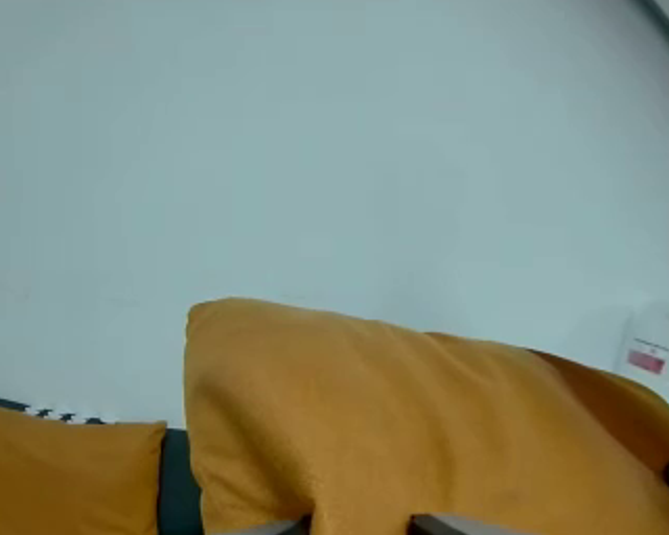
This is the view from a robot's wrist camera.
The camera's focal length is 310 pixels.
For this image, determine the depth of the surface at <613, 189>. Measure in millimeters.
938
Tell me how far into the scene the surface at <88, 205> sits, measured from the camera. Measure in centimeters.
62.7
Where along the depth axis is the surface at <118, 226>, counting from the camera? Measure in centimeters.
64.1
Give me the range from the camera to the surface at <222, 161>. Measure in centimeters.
68.9
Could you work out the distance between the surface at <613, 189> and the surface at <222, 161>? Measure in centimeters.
124.9
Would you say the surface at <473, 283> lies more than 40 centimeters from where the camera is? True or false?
true
